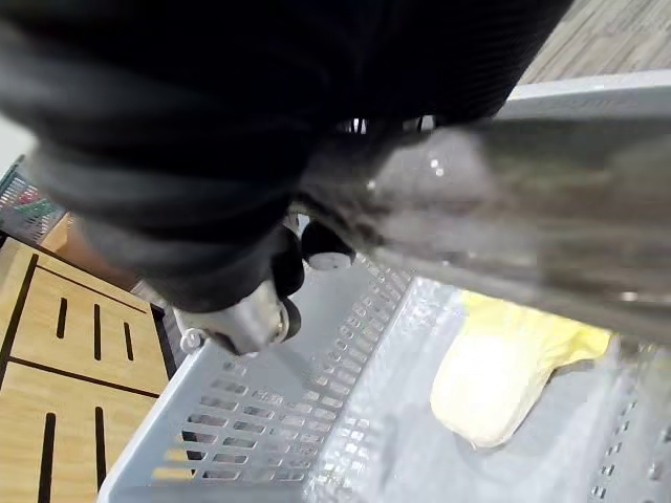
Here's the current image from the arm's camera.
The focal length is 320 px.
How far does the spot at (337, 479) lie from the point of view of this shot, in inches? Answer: 11.4 in
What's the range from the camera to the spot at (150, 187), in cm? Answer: 5.3 cm
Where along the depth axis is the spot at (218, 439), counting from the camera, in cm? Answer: 20.9 cm
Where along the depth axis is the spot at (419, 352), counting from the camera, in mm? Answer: 299 mm
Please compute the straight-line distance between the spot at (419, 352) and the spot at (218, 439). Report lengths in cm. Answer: 18.5 cm
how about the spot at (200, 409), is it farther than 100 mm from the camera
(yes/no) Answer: yes
